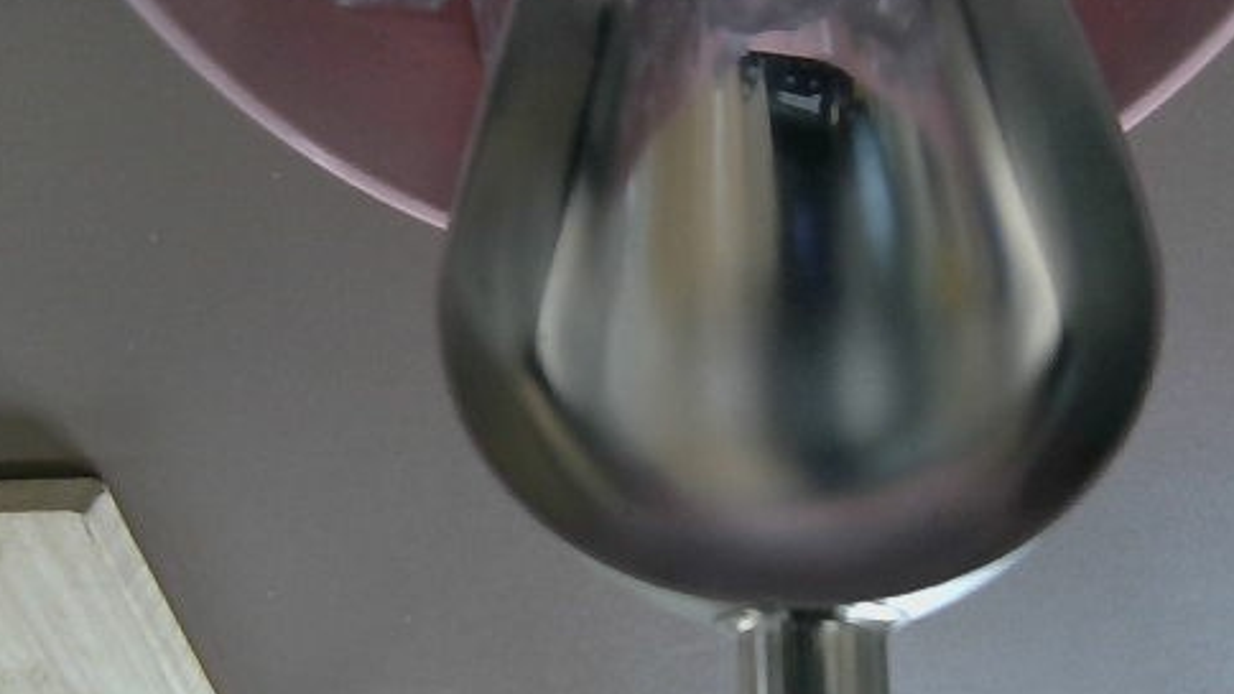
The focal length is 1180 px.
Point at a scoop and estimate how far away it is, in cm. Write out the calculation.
Position in the image: (804, 310)
Edge pixels: (479, 444), (1128, 422)
Span in pixels = sqrt((1128 - 479)**2 + (444 - 422)**2) = 649 px
Physical span ~ 7.8 cm
Distance = focal length * physical span / span in pixels = 1180 * 7.8 / 649 = 14.2 cm
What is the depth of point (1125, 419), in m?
0.142
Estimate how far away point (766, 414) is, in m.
0.129
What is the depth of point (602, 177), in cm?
14.4
